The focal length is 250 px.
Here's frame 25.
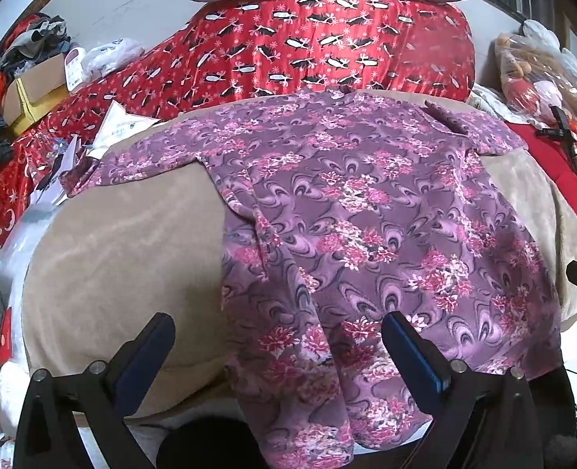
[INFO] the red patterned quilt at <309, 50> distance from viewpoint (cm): 45.5
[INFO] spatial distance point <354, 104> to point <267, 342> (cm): 41.7
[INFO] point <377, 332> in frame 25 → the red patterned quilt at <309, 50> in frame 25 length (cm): 58.5
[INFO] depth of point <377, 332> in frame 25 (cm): 14.5
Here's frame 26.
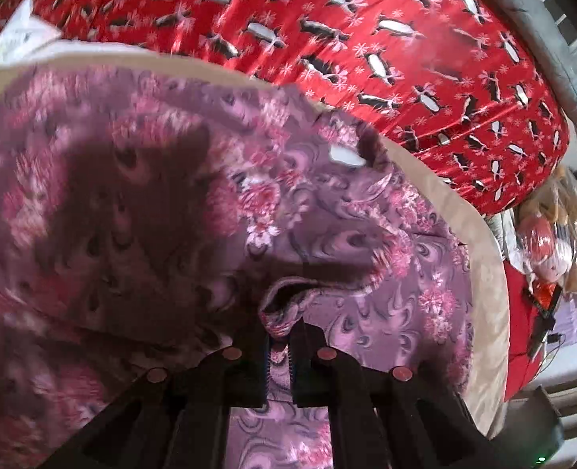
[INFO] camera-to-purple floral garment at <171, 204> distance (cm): 11.8
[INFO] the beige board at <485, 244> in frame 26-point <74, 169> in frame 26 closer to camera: point <74, 169> in frame 26
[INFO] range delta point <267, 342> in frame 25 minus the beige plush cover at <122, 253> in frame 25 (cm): -7.4
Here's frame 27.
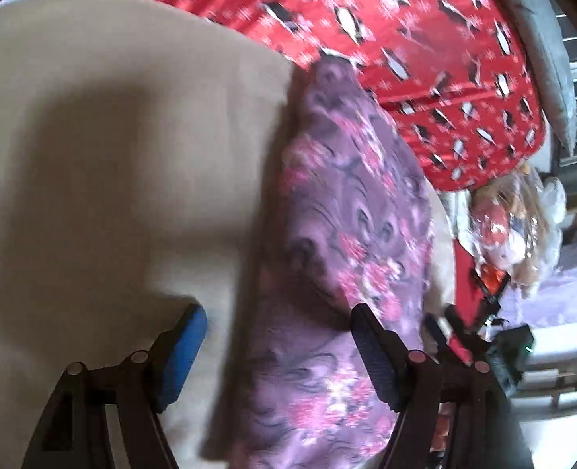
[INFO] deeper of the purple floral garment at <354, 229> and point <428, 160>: point <428, 160>
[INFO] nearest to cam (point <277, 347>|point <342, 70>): point <277, 347>
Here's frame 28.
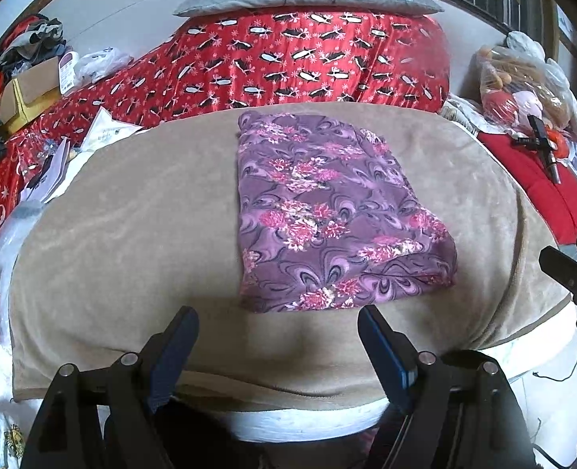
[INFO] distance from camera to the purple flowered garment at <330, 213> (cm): 21.9
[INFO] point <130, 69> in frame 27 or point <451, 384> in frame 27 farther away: point <130, 69> in frame 27
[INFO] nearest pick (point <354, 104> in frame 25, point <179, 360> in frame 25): point <179, 360> in frame 25
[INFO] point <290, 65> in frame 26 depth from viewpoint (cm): 25.6
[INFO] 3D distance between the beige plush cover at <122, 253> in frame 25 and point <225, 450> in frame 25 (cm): 21.2
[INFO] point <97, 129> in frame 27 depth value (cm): 8.4
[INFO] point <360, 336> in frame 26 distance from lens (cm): 13.8
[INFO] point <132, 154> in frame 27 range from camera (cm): 9.5
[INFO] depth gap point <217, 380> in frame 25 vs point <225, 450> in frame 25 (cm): 3.5
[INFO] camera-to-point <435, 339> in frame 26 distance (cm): 17.7
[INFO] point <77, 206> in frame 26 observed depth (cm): 9.2
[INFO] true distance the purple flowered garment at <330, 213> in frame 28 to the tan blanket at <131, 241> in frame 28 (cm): 22.9
